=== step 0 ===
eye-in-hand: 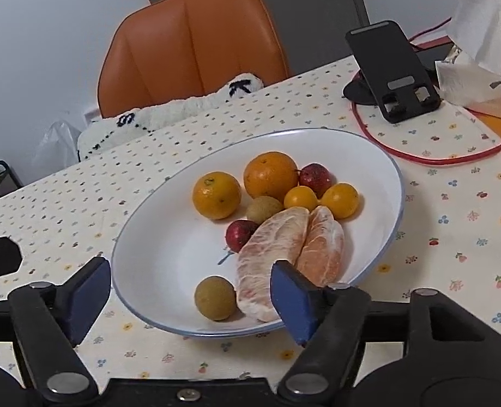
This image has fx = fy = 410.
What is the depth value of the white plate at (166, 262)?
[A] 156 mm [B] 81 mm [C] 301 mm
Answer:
[C] 301 mm
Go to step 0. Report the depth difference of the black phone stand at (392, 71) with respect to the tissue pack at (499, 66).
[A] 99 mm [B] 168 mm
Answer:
[A] 99 mm
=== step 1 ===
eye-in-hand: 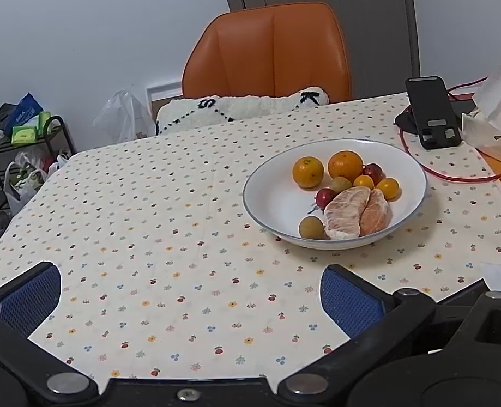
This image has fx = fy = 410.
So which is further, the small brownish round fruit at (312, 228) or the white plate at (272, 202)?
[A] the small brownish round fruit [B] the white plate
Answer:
[B] the white plate
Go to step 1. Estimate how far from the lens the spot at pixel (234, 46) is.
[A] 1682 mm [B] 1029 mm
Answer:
[B] 1029 mm
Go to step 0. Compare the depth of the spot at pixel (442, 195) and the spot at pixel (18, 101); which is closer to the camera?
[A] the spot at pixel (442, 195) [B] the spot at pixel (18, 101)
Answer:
[A] the spot at pixel (442, 195)
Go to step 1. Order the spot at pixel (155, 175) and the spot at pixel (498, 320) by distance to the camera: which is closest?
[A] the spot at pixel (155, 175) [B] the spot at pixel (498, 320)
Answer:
[B] the spot at pixel (498, 320)
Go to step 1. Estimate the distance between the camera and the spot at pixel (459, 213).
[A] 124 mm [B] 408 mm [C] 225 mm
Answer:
[B] 408 mm
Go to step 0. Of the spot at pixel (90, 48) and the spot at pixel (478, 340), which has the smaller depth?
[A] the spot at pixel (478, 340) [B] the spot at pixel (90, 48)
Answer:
[A] the spot at pixel (478, 340)
